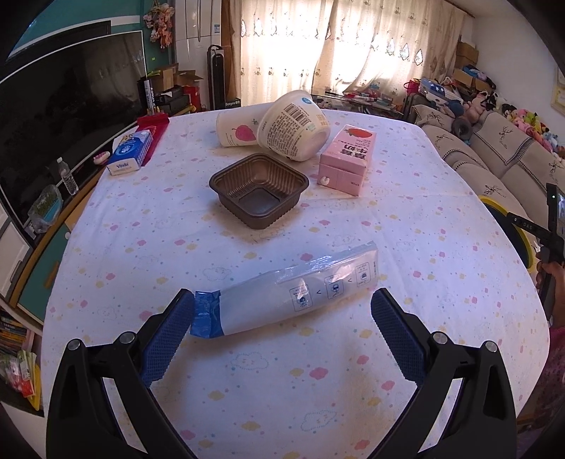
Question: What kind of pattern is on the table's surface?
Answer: It has small, scattered pinkish and yellowish spots with faint outlined shapes on a white background.

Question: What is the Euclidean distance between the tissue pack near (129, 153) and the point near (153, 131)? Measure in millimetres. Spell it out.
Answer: ninety millimetres

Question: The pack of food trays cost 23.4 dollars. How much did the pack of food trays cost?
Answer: The pack of food trays cost 23.4 dollars.

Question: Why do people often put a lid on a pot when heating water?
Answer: A lid keeps the heat in, so the water boils sooner.

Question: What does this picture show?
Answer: It shows a robot gripper over a white patterned table with empty-looking packaging and containers on it, in a cluttered living room.

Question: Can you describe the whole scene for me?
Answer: A white table with a faint printed pattern holds a brown plastic tray, a pink carton, two cup-like containers lying on their sides and a clear and blue plastic wrapper between two black gripper fingers. Around the table are a large dark screen, a sofa with soft toys on it and a window with light curtains. A hand holding a black device is visible at the right edge.

